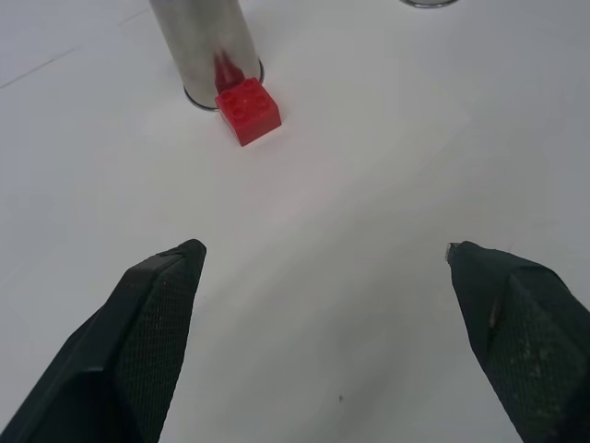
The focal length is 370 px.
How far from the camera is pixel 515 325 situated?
0.069m

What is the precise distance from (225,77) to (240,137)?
0.141 feet

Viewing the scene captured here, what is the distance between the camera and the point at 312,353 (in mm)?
190

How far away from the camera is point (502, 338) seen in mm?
74

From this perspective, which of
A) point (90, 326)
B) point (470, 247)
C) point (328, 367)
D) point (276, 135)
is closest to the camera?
point (90, 326)

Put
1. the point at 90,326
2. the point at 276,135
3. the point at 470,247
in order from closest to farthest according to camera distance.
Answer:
the point at 90,326 → the point at 470,247 → the point at 276,135

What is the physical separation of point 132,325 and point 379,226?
17.1 cm

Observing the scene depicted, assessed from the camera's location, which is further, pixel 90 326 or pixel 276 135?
pixel 276 135

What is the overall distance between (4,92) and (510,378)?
1.284 feet

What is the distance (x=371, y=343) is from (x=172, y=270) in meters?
0.135

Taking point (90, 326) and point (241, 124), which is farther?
point (241, 124)

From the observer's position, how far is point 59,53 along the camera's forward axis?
0.309 meters

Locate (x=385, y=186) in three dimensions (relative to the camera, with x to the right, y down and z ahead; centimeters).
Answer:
(5.6, -2.2, 22.3)

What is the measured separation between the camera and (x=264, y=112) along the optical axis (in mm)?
236

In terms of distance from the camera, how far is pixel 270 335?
0.196 metres

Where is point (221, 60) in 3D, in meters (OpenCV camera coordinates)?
(-0.047, -0.105, 0.233)

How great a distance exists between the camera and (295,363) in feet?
0.620

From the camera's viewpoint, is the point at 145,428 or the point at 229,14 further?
the point at 229,14

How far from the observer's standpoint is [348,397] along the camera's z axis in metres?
0.178

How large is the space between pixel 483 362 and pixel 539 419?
0.017 m

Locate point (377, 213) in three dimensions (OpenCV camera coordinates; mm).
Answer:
(49, -6, 217)

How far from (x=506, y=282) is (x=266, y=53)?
255 millimetres

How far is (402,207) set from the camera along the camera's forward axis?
0.216 m
